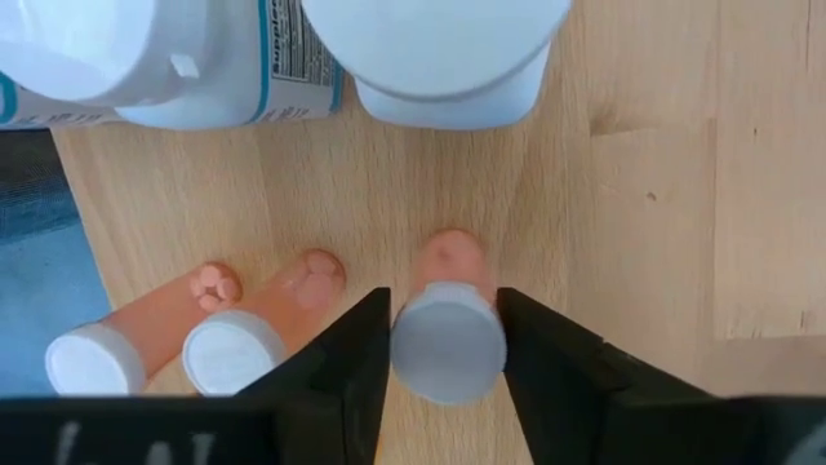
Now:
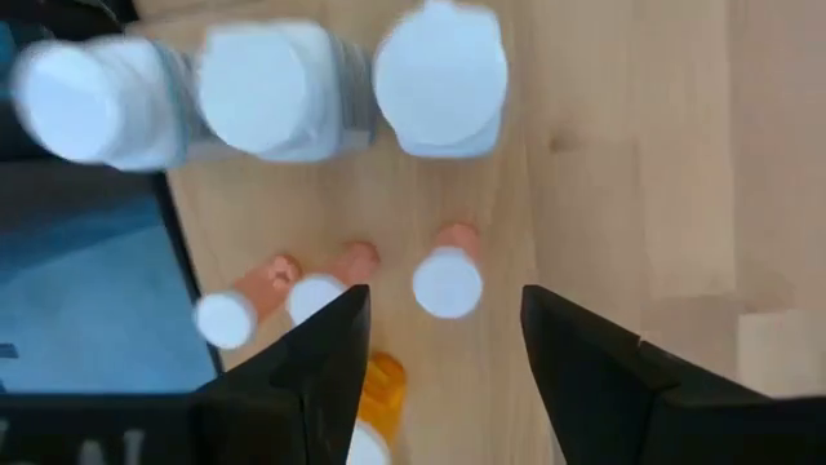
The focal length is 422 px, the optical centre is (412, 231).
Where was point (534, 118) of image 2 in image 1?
[573, 84]
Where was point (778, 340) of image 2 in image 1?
out of view
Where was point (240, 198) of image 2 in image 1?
[154, 179]
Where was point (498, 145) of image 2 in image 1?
[527, 122]
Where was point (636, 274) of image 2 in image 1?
[695, 304]
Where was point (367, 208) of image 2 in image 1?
[329, 202]
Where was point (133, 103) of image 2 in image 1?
out of view
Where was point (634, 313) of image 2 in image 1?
[686, 354]
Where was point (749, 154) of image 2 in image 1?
out of view
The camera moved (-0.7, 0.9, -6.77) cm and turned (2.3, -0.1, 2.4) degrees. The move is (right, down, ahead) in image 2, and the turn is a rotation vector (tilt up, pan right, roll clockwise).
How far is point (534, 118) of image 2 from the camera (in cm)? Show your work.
In image 1: (573, 84)
Lens distortion: small
Without the rotation = (573, 84) rotated by (-2.3, 0.1, -2.4) degrees = (566, 96)
Parallax in x = 566 - 534 = 32 px
Pixels from centre = 566 - 412 = 154 px
Depth = (focal length * move right - pixels from centre * move ahead) / parallax = (422 * (-0.7) - 154 * (-6.77)) / 32 = (-295.4 - (-1042.58)) / 32 = 747.18 / 32 = 23.3 cm
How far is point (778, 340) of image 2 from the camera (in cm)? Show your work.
In image 1: out of view, so can't triangulate
Depth by eye ~ 25.0 cm
